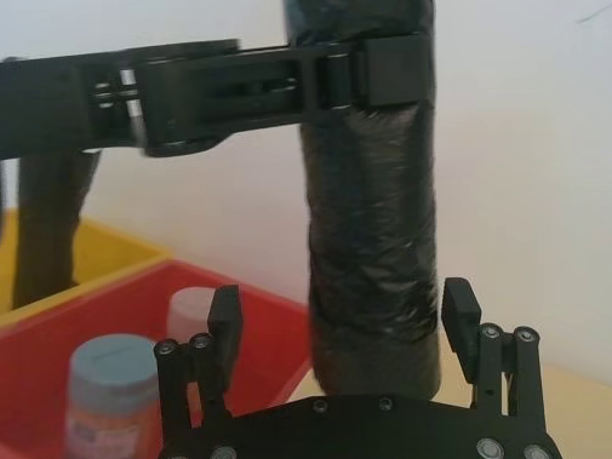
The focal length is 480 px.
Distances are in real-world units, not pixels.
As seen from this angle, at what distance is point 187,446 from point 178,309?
0.244 m

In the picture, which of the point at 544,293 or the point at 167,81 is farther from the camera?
the point at 544,293

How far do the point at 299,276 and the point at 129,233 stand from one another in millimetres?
202

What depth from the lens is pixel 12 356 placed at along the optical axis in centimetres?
30.4

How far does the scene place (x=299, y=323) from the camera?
1.336 feet

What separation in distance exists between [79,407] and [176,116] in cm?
21.4

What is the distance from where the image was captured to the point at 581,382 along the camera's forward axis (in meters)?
0.367

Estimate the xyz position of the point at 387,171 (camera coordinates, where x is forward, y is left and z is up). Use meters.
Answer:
(0.132, -0.023, 0.016)

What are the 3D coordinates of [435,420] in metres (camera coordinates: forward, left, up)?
(0.110, -0.030, -0.044)

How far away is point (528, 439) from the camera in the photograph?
105 mm

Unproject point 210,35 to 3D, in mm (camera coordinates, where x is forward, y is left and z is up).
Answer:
(444, 90, 184)

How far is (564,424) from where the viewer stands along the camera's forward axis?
0.374 metres

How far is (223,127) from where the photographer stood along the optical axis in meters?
0.113

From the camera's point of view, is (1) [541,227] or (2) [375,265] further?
(1) [541,227]

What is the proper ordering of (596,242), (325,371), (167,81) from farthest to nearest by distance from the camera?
1. (596,242)
2. (325,371)
3. (167,81)

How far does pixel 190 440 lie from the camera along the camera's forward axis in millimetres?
109

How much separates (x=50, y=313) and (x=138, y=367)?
0.100 m

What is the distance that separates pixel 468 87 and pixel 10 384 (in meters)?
0.379

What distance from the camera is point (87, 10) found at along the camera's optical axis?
48.5cm

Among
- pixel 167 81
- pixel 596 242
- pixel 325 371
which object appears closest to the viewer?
pixel 167 81

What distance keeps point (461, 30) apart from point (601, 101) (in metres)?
0.113

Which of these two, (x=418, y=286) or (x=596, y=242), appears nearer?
(x=418, y=286)

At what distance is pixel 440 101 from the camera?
1.232 ft
